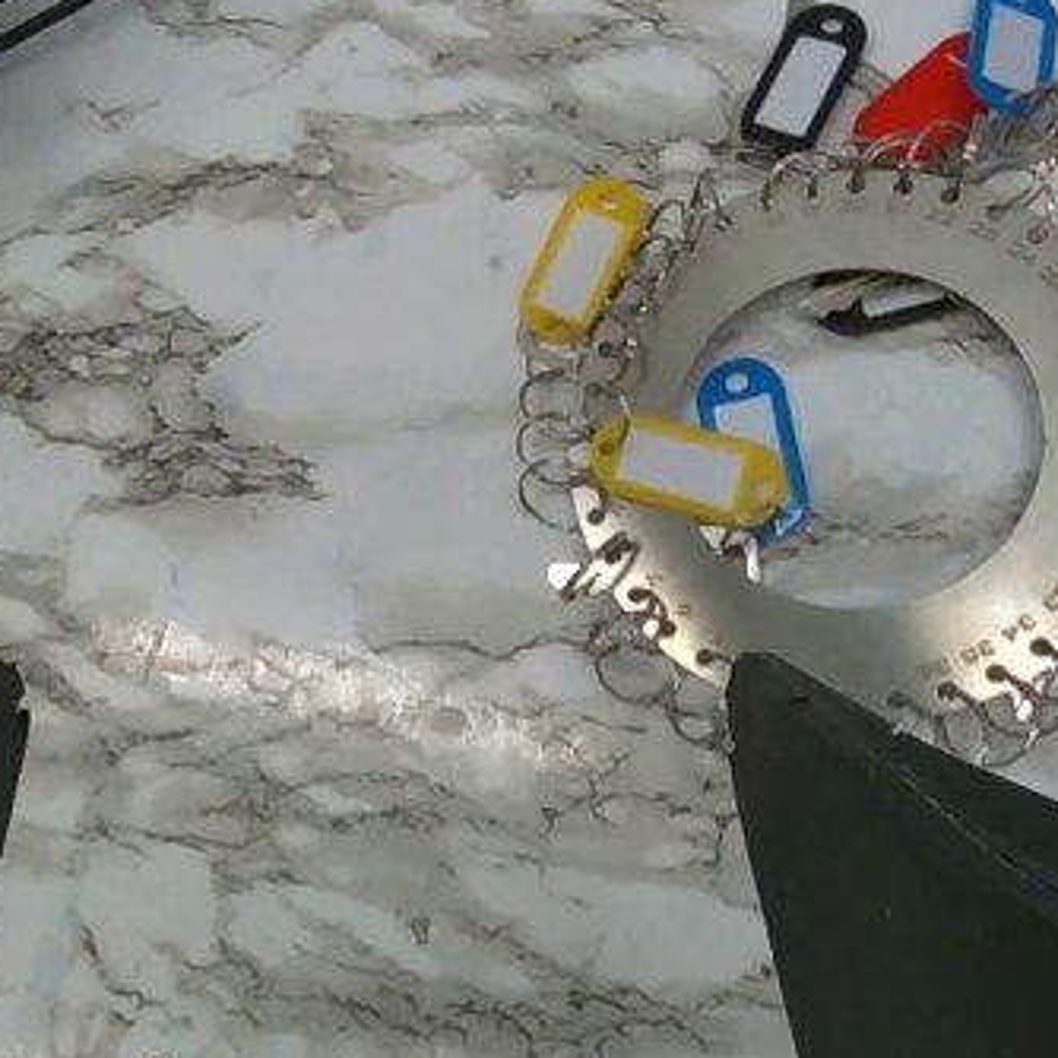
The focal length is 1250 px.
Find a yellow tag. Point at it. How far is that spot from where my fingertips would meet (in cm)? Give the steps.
Where the fingertips would meet: at (366, 688), depth ~ 14.9 cm
Yellow tag: at (587, 248), depth ~ 34.0 cm
Forward = object depth - fingertip depth = 34.0 - 14.9 = 19.1 cm
Right of the fingertips ~ 5.3 cm
Down from the fingertips ~ -9.5 cm
Total distance = sqrt(forward**2 + right**2 + down**2) = sqrt(19.1**2 + 5.3**2 + (-9.5)**2) = 22.0 cm
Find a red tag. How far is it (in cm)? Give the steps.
Location: (926, 106)
Edges: (904, 77), (962, 140)
Span in pixels = sqrt((962 - 904)**2 + (140 - 77)**2) = 86 px
Physical span ~ 2.3 cm
Depth = focal length * physical span / span in pixels = 1250 * 2.3 / 86 = 33.4 cm
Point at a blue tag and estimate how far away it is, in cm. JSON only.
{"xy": [742, 397], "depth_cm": 32.0}
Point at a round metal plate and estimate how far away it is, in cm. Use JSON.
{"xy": [967, 635], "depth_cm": 29.2}
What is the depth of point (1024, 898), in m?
0.077
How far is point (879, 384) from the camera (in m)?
0.313
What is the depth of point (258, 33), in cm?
39.4
